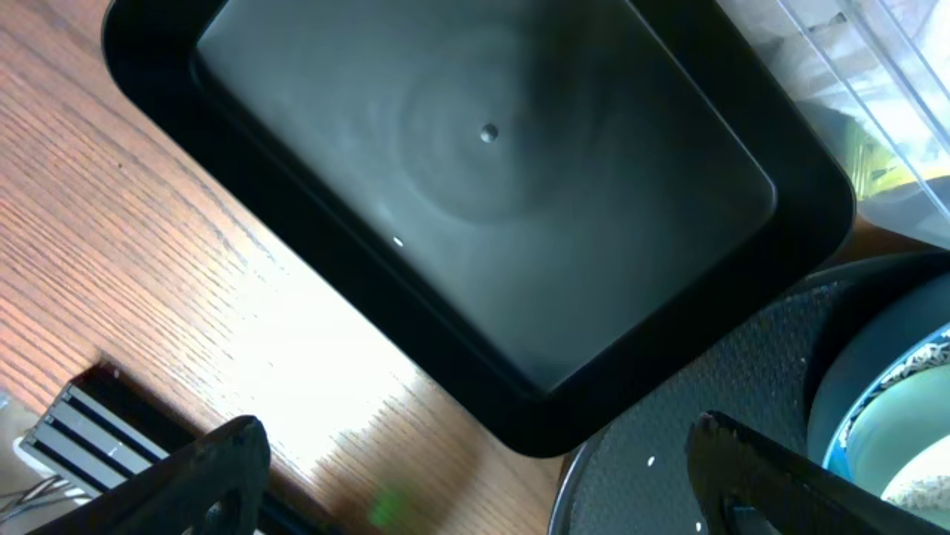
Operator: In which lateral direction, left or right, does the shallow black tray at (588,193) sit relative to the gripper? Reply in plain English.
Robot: To bring the tool in line with the shallow black tray at (588,193), nudge it right.
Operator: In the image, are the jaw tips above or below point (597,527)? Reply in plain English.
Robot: The jaw tips appear above point (597,527) in the image.
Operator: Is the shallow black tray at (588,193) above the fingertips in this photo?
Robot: Yes.
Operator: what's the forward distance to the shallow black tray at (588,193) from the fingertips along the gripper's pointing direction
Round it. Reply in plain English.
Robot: Ignoring sideways offset, the shallow black tray at (588,193) is ahead of the fingertips along the tool axis by 16 cm.
